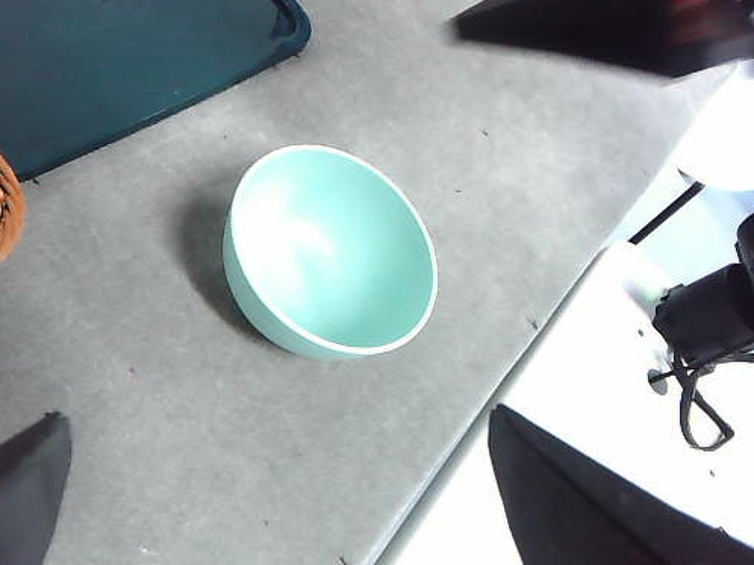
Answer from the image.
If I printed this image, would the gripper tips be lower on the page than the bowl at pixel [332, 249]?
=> Yes.
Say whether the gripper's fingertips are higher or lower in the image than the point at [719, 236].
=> In the image, the gripper's fingertips appear lower than the point at [719, 236].
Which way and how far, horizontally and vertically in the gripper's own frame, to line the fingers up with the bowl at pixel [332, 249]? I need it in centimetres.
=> You'd move 3.0 centimetres to the right and 7.0 centimetres down.
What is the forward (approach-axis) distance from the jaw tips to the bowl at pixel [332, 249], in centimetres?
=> 29.6 centimetres.
